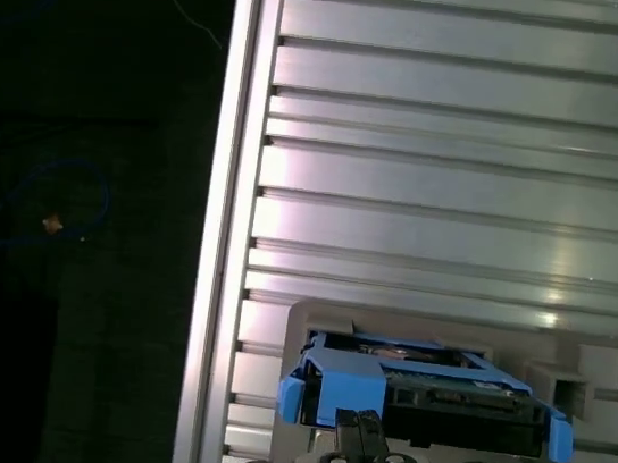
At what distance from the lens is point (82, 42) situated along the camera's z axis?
125.7 centimetres

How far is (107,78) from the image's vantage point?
4.076 feet

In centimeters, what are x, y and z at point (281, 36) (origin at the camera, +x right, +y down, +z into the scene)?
(-2.2, -15.2, 35.9)

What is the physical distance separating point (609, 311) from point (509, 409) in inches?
8.08

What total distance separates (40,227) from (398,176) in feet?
3.856

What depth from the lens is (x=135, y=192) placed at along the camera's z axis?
1.211m

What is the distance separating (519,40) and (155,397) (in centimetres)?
115.5

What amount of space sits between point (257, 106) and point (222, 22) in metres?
1.013

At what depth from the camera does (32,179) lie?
1232 mm

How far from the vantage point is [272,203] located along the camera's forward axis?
1.144 feet

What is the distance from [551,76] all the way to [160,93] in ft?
3.572

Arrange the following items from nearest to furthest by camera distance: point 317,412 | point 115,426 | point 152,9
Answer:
point 317,412
point 115,426
point 152,9

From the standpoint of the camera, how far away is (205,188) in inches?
47.20

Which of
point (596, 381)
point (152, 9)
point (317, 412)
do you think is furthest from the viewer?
point (152, 9)

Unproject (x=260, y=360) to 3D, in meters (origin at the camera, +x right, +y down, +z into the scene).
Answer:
(-0.037, 0.098, 0.340)

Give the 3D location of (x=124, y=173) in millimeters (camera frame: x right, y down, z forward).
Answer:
(-488, -154, 1217)

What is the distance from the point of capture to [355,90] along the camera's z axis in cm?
35.0

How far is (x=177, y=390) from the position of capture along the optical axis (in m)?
1.165

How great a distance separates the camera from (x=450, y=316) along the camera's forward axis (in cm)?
33.3

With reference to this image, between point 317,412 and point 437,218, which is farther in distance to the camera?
point 437,218

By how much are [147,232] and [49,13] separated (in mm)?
663

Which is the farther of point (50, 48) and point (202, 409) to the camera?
point (50, 48)
